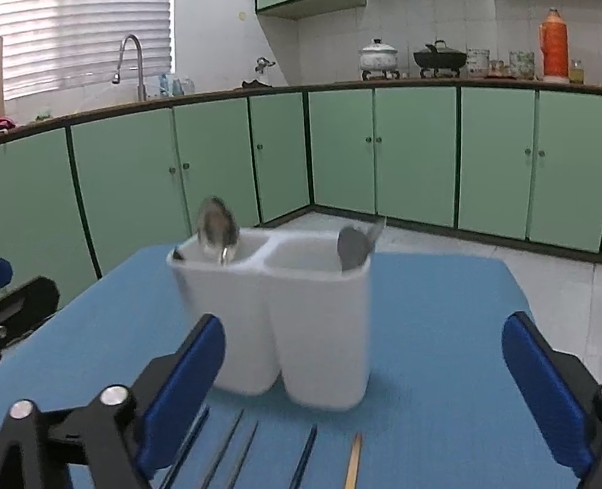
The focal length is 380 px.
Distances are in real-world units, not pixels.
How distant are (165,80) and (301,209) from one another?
1.145 meters

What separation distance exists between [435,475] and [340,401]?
94 mm

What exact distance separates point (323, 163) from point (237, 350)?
1997mm

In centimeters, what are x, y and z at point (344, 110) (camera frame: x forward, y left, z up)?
(195.4, -22.7, 72.9)

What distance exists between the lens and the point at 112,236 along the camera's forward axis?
1450 millimetres

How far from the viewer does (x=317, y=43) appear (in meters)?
2.533

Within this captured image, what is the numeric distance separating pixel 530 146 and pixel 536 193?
213 mm

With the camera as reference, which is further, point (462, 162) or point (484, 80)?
point (462, 162)

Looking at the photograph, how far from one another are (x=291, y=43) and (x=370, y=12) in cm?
69.7

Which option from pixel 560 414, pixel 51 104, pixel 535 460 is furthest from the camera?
pixel 51 104

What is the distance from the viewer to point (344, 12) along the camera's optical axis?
7.518ft

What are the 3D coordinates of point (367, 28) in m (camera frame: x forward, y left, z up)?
(2.223, -0.409, 1.466)

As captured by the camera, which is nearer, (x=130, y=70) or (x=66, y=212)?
(x=66, y=212)

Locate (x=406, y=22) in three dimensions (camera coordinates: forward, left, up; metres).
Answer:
(2.015, -0.632, 1.406)

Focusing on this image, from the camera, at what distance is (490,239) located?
164.1cm

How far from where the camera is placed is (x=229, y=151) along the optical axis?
1804mm

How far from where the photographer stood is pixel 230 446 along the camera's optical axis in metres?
0.249

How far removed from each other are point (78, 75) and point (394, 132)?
1715mm

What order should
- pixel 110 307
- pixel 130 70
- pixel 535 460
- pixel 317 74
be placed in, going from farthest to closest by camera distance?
pixel 317 74 → pixel 130 70 → pixel 110 307 → pixel 535 460

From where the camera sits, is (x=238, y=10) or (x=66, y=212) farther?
(x=238, y=10)

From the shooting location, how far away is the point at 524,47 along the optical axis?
1.593 m

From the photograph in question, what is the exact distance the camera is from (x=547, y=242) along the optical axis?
56.42 inches

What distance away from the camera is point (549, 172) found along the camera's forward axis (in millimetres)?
1327
